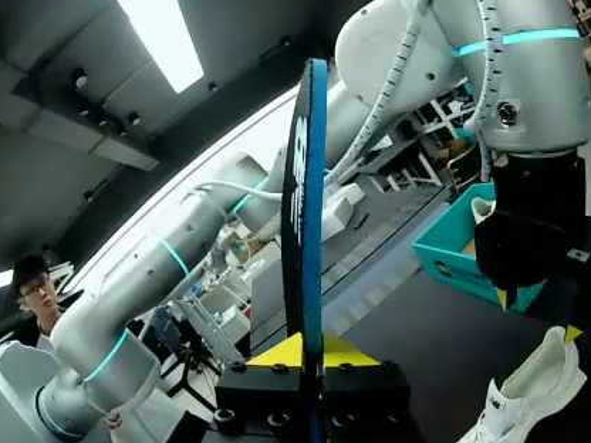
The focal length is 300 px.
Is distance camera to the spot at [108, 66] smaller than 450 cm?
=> yep
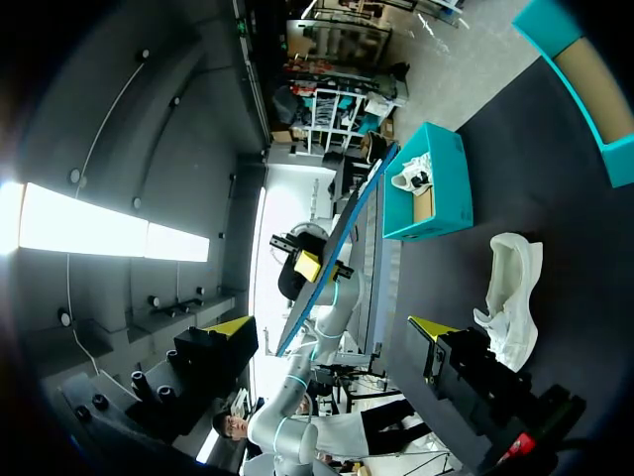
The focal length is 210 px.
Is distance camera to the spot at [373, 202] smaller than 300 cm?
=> yep
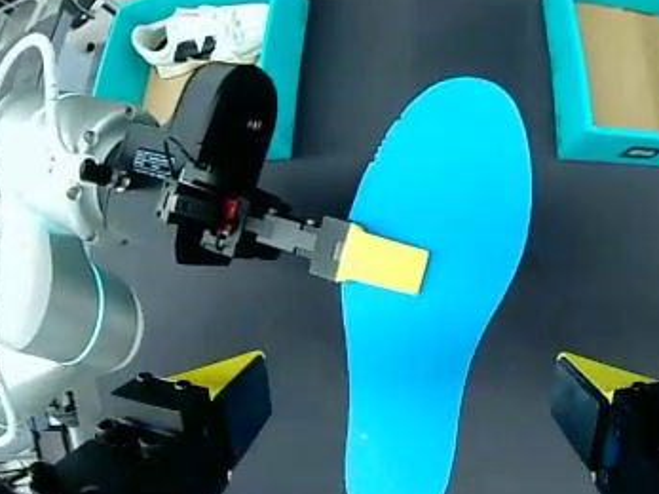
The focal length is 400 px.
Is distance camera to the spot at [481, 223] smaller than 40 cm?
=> yep
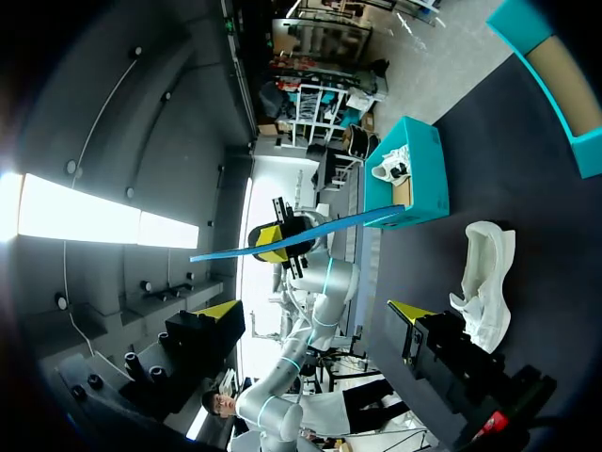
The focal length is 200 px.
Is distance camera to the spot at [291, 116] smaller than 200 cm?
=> nope
